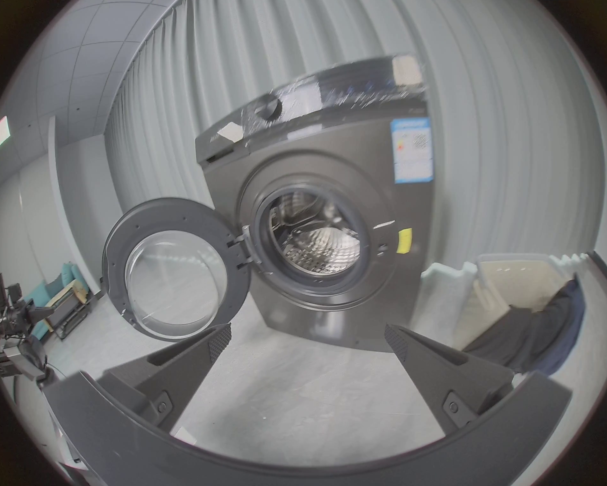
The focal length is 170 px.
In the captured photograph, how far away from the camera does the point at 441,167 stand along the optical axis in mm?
615

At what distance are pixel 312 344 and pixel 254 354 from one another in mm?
263

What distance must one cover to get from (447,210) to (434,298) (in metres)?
0.469

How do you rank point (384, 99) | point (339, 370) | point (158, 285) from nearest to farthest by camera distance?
1. point (384, 99)
2. point (158, 285)
3. point (339, 370)

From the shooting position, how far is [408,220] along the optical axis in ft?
0.965

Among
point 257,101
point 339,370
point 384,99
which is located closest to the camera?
point 384,99

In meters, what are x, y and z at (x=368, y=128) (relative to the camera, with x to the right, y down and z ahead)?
(0.115, -0.202, 0.245)

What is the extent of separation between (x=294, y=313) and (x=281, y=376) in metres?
0.267

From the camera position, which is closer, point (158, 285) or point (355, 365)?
point (158, 285)

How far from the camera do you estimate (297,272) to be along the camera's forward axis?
55.8 centimetres

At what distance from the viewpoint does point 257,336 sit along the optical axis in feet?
2.373

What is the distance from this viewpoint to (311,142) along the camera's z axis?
0.295 metres

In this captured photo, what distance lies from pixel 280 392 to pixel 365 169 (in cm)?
73.4

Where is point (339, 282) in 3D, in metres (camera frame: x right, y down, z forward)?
(0.102, 0.110, 0.454)

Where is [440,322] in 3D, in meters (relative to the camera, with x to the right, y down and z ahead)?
(0.599, 0.347, 0.548)

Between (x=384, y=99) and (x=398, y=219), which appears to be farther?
(x=398, y=219)

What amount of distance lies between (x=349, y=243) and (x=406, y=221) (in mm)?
389

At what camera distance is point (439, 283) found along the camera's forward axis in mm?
744

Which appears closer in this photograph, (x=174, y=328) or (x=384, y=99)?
(x=384, y=99)

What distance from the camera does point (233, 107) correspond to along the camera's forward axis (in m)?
0.789

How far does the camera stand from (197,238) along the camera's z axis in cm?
40.2

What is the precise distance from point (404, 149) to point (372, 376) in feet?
2.218

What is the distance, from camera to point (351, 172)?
0.982 feet
